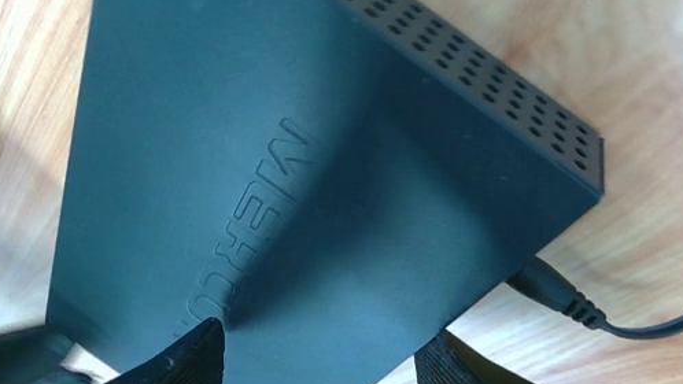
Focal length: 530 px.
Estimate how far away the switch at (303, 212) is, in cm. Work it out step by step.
True span ≈ 9.7 cm
Edge pixels: (87, 55), (451, 320)
Apparent span = √((451 − 87)² + (320 − 55)²) = 450 px
Depth = focal length × true span / apparent span = 530 × 9.7 / 450 = 11.4 cm
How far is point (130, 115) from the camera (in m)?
0.12
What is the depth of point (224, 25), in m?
0.10
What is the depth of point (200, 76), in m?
0.10
